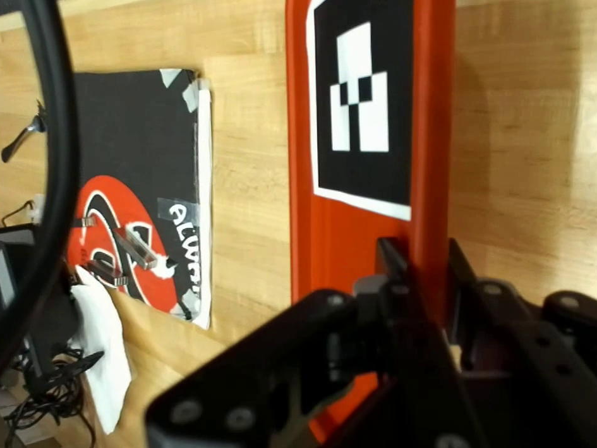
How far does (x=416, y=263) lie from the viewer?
5.44 inches

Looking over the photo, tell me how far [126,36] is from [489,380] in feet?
1.48

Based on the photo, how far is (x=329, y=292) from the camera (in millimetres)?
120

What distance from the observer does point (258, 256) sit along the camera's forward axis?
35.7 cm

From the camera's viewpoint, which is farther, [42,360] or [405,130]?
[42,360]

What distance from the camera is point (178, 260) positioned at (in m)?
0.42

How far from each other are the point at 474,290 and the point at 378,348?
0.03 meters

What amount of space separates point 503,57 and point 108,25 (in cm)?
38.8

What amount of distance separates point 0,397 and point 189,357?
557 mm

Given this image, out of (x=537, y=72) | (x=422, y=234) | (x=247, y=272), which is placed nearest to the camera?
(x=422, y=234)

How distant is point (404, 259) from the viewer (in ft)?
0.49

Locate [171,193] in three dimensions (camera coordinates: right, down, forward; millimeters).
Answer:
(-109, -26, 414)

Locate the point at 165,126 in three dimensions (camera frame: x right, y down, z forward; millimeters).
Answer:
(-113, -83, 408)

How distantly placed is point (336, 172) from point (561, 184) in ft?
0.35

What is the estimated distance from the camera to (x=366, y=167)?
18.9 cm

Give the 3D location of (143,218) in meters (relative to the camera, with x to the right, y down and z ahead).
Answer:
(-0.143, -0.005, 0.447)

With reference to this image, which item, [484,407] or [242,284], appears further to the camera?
[242,284]

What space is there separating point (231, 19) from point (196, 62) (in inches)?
2.01

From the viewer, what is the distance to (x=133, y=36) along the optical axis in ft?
1.43

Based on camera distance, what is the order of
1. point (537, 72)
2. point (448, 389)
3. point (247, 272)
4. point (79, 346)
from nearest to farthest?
point (448, 389) < point (537, 72) < point (247, 272) < point (79, 346)

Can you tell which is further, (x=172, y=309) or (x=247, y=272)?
(x=172, y=309)

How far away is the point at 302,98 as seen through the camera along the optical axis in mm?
248

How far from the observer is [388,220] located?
18.1cm
